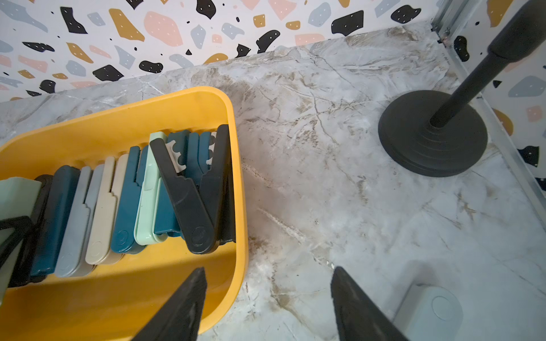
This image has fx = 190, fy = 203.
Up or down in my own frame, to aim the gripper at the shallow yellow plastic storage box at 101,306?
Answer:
Move down.
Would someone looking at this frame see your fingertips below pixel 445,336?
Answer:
No.
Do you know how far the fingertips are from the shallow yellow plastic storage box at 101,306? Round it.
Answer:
My estimate: 0.27 m.
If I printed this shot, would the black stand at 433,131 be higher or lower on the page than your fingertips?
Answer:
The black stand at 433,131 is higher in the shot.
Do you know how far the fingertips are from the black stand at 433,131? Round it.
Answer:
My estimate: 0.26 m.
